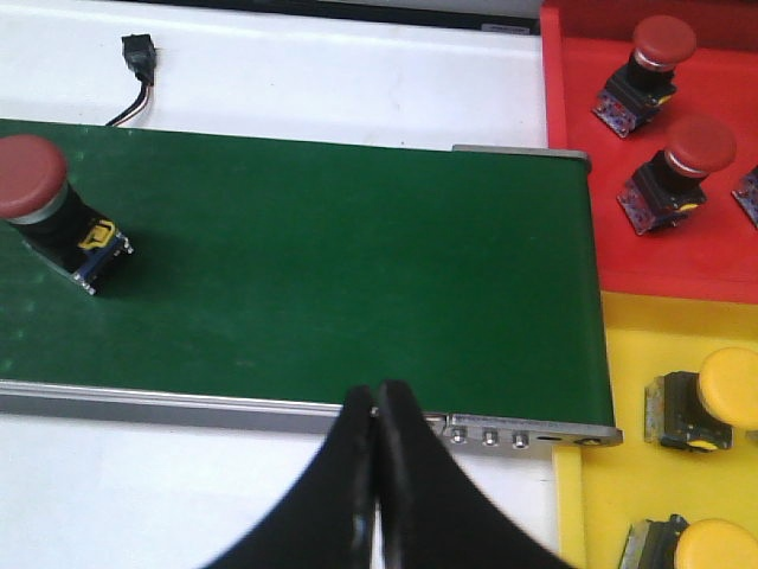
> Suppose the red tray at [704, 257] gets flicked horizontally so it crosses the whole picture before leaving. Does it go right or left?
left
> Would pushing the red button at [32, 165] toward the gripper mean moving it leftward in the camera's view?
no
